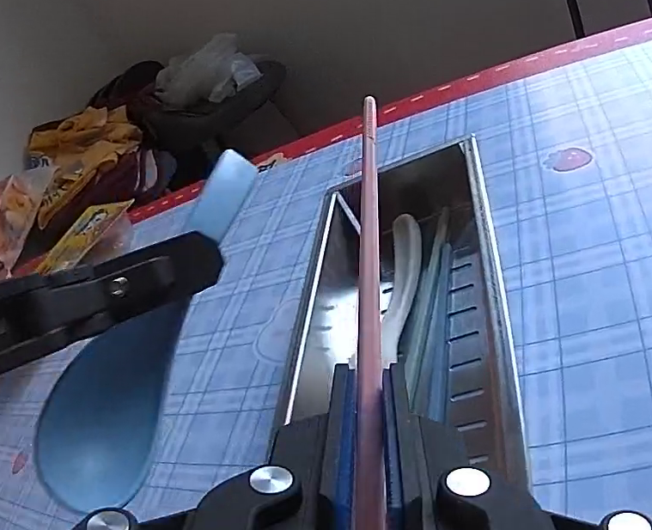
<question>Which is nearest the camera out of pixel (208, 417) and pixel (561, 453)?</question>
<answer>pixel (561, 453)</answer>
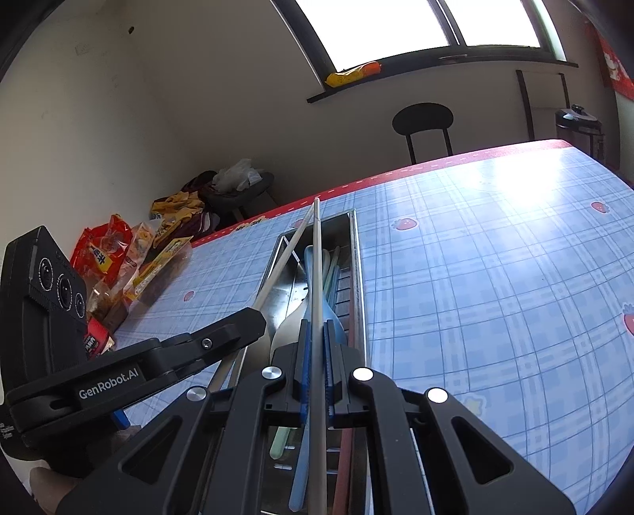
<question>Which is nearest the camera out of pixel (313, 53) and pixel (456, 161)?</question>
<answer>pixel (456, 161)</answer>
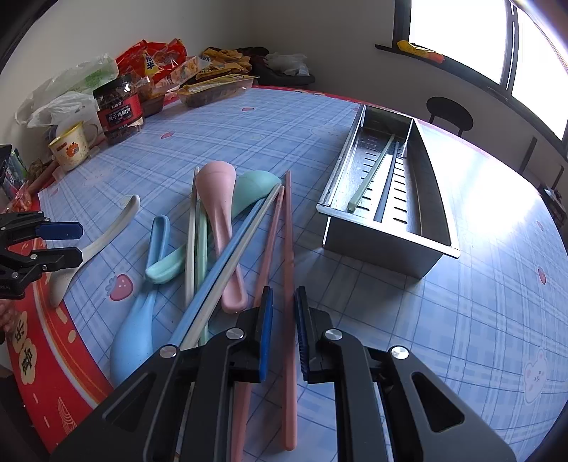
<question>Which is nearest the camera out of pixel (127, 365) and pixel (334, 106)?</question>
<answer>pixel (127, 365)</answer>
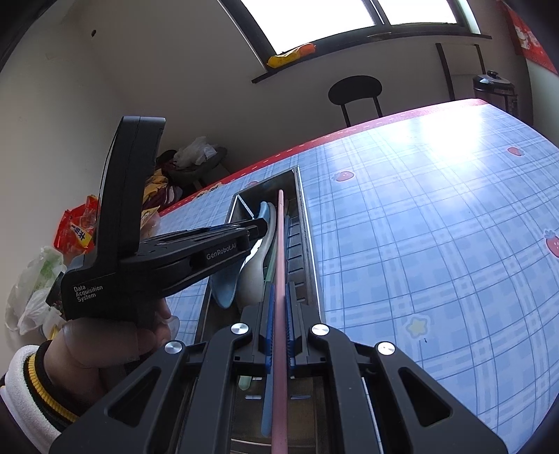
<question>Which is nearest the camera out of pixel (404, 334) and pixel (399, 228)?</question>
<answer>pixel (404, 334)</answer>
